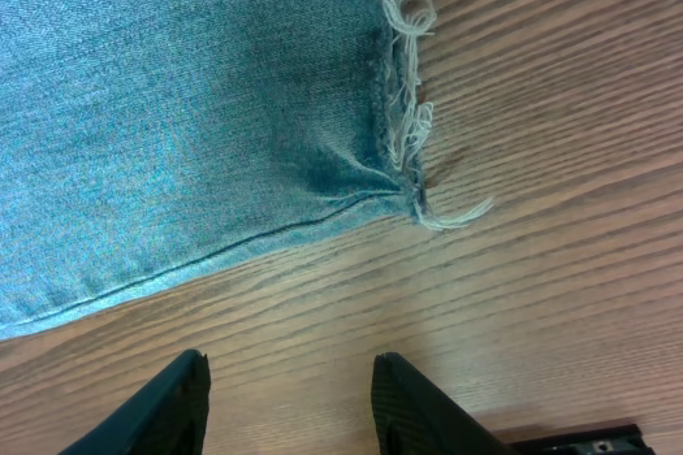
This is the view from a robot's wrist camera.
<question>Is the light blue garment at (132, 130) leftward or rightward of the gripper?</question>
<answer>Left, that's it.</answer>
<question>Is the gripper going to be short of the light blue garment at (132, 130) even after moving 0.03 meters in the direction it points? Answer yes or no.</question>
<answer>Yes.</answer>
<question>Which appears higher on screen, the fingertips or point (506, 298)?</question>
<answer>In the 2D image, point (506, 298) appears higher than the fingertips.</answer>
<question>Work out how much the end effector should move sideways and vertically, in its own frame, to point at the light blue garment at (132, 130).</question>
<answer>Move the gripper 0.052 meters to the left and 0.040 meters up.</answer>
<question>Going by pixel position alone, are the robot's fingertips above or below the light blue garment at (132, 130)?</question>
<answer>In the frame, the robot's fingertips are below the light blue garment at (132, 130).</answer>
